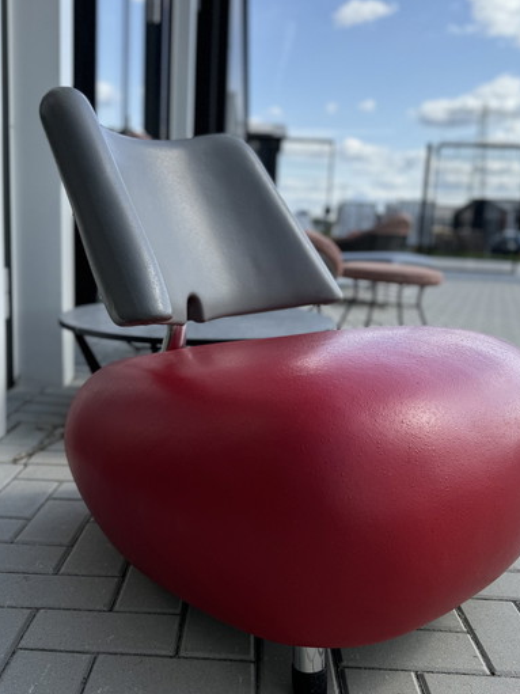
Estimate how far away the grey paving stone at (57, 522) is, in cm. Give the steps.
Edge pixels: (16, 541), (88, 512)
Physical size ≈ 18.9 cm
Size in the image = sqrt((88 - 16)^2 + (541 - 512)^2) = 78 px
Focal length ≈ 740 px
Depth = focal length * physical size / size in the image = 740 * 18.9 / 78 = 179.3 cm
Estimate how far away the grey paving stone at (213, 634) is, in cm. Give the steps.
Edge pixels: (181, 635), (254, 646)
Physical size ≈ 13.4 cm
Size in the image = sqrt((254 - 181)^2 + (646 - 635)^2) = 74 px
Depth = focal length * physical size / size in the image = 740 * 13.4 / 74 = 134.0 cm
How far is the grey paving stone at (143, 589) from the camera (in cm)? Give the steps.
Edge pixels: (114, 606), (181, 606)
Physical size ≈ 13.3 cm
Size in the image = 181 - 114 = 67 px
Depth = focal length * physical size / size in the image = 740 * 13.3 / 67 = 146.9 cm
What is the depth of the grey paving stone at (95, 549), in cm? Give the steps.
Edge pixels: (61, 567), (122, 567)
Physical size ≈ 13.7 cm
Size in the image = 122 - 61 = 61 px
Depth = focal length * physical size / size in the image = 740 * 13.7 / 61 = 166.2 cm
